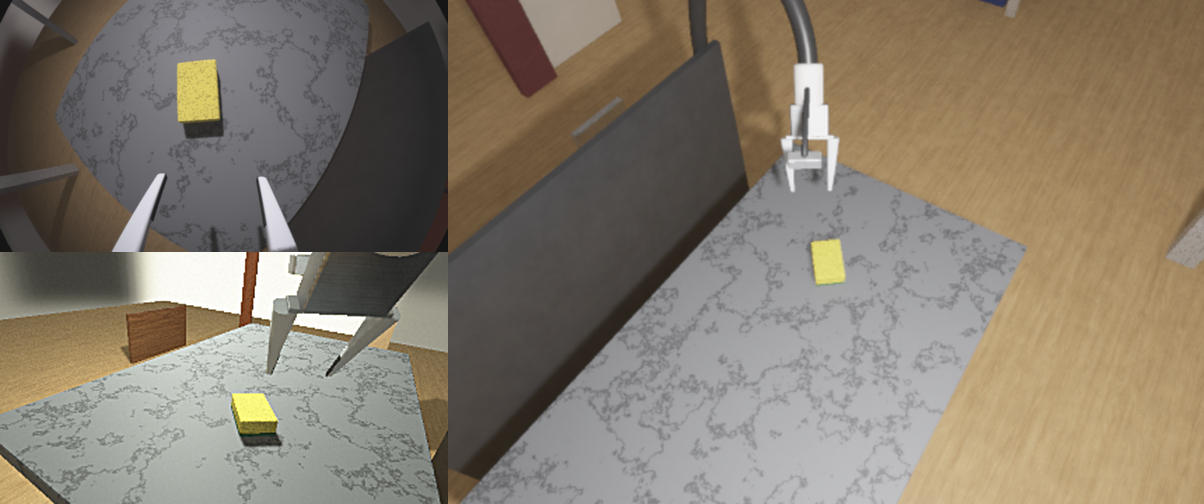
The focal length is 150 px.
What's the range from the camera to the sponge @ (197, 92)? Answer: 232 millimeters
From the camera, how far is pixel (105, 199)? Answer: 966 millimeters
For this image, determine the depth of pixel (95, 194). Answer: 964 millimeters
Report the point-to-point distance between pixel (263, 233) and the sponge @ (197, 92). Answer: 301 millimeters
